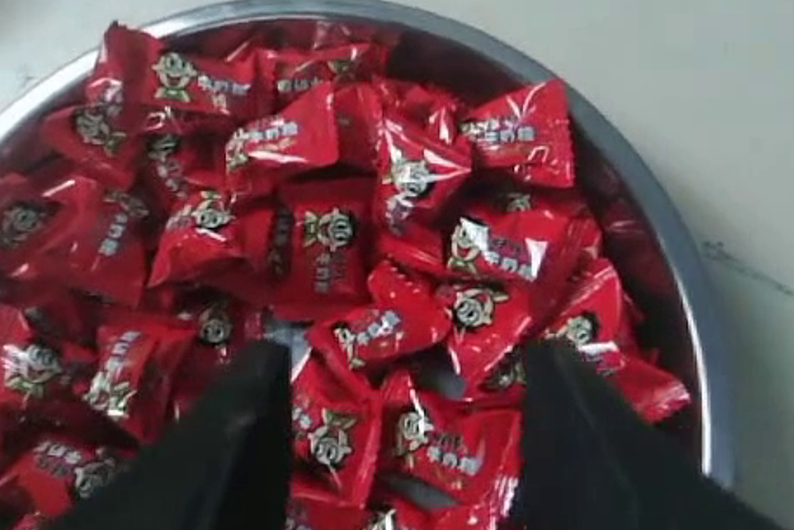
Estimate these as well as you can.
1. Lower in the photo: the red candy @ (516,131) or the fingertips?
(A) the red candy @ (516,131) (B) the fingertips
(B)
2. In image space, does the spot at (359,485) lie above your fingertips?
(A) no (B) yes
(A)
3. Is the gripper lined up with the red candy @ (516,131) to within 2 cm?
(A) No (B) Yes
(A)
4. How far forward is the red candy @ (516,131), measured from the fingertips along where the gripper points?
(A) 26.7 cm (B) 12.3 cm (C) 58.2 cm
(B)
